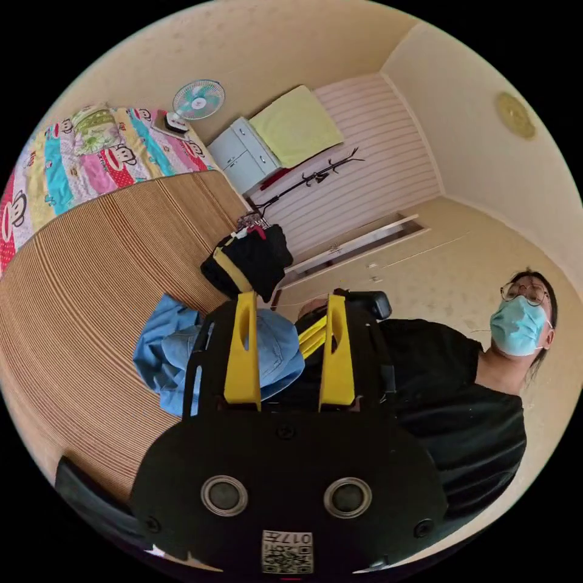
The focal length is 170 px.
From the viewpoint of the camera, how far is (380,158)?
2.086 meters

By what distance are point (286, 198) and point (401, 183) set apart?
2128 mm

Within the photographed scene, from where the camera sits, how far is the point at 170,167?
2.245 feet

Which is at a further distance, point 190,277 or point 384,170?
point 384,170

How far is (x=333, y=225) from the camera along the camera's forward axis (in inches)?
111.31

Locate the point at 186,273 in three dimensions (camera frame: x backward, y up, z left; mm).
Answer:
(-687, 109, 498)

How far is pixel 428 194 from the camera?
2.334 meters

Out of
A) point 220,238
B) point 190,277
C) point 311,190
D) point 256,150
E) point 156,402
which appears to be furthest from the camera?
point 311,190

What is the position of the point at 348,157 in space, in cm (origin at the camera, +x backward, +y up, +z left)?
(-209.0, 222.3, -86.3)

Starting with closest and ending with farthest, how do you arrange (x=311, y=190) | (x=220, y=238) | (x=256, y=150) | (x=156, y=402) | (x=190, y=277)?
1. (x=156, y=402)
2. (x=190, y=277)
3. (x=220, y=238)
4. (x=256, y=150)
5. (x=311, y=190)

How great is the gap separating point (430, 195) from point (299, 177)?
2596 mm

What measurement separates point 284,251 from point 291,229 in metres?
1.969

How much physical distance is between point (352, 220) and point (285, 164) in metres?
1.486

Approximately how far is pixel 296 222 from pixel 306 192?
539 millimetres

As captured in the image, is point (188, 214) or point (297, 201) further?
point (297, 201)

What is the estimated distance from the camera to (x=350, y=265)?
6.953 ft

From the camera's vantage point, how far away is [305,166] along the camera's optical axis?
2.188m

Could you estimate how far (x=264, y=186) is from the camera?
230.9cm

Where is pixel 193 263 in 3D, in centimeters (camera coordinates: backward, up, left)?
(-73.9, 16.4, 49.5)

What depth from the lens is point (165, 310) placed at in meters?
0.552

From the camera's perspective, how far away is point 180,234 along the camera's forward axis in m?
0.700

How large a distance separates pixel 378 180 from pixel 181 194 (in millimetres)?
2993

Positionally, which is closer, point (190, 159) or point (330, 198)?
point (190, 159)
